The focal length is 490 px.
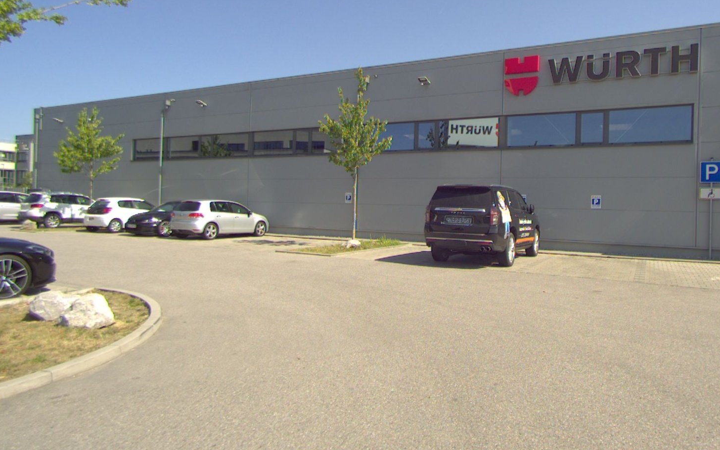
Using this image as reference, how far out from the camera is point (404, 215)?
18829mm

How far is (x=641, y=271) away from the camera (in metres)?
10.3

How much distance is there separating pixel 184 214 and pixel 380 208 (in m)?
7.23

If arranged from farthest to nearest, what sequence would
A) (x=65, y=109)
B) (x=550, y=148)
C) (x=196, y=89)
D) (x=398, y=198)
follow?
(x=65, y=109)
(x=196, y=89)
(x=398, y=198)
(x=550, y=148)

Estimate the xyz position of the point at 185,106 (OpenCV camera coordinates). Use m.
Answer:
(-8.75, -5.74, 25.19)

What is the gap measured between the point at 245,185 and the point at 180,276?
14.0m

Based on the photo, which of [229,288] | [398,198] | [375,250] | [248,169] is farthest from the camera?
[248,169]

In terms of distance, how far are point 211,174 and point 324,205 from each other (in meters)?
6.87

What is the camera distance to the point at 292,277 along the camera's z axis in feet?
30.7

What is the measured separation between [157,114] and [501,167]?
60.1ft

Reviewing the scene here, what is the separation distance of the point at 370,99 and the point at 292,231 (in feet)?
20.8

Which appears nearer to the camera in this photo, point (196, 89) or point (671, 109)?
point (671, 109)

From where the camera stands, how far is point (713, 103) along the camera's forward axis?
13.4m

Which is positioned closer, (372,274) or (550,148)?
(372,274)

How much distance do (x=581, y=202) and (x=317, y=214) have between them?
10.6 meters

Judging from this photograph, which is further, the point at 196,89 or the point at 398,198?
the point at 196,89

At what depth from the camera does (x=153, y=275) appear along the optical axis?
962cm

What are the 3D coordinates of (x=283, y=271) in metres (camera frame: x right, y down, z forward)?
(-1.52, 0.90, 10.02)

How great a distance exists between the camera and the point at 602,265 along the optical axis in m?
11.3

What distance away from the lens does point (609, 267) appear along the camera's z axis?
11.0 m

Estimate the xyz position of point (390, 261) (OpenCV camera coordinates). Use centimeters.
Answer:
(76, 84, 1176)

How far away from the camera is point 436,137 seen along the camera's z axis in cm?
2075

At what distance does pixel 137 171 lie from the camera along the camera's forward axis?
1072 inches
